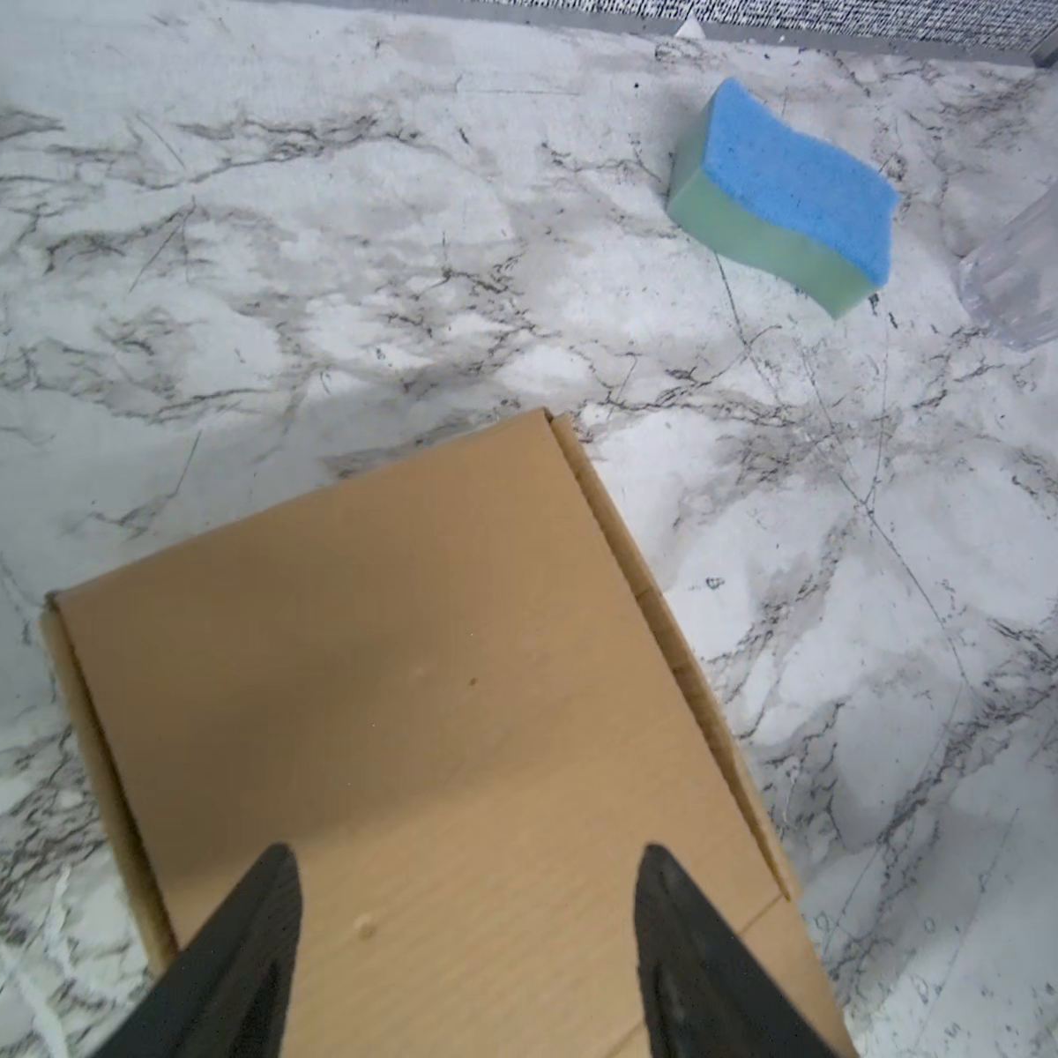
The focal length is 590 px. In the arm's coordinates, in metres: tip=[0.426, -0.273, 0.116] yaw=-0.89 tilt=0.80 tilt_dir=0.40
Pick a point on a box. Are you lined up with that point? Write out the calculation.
Box: pixel (416, 686)
Going straight down, the gripper lands at: (390, 830)
Error right in the picture ~ 0.007 m
Error up in the picture ~ 0.034 m
Picture right, in the arm's axes = (cos(yaw), sin(yaw)) = (cos(-0.89), sin(-0.89)) = (0.629, -0.777)
Picture up, in the arm's axes = (-sin(yaw), cos(yaw)) = (0.777, 0.629)
Move = error right * picture right + error up * picture up = 0.007 * (0.629, -0.777) + 0.034 * (0.777, 0.629) = (0.031, 0.016) m
Target = tip + move = (0.426, -0.273) + (0.031, 0.016) = (0.457, -0.257) m
Length of the move = sqrt(0.031**2 + 0.016**2) = 0.035 m
Lined up (within 0.02 m)? 0.035 >= 0.02, so no
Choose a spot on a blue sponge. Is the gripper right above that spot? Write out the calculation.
Blue sponge: pixel (782, 197)
Going straight down, the gripper lands at: (390, 830)
Error right in the picture ~ 0.180 m
Error up in the picture ~ 0.248 m
Picture right, in the arm's axes = (cos(yaw), sin(yaw)) = (cos(-0.89), sin(-0.89)) = (0.629, -0.777)
Picture up, in the arm's axes = (-sin(yaw), cos(yaw)) = (0.777, 0.629)
Move = error right * picture right + error up * picture up = 0.180 * (0.629, -0.777) + 0.248 * (0.777, 0.629) = (0.306, 0.016) m
Target = tip + move = (0.426, -0.273) + (0.306, 0.016) = (0.732, -0.257) m
Length of the move = sqrt(0.306**2 + 0.016**2) = 0.306 m
Lined up (within 0.02 m)? 0.306 >= 0.02, so no
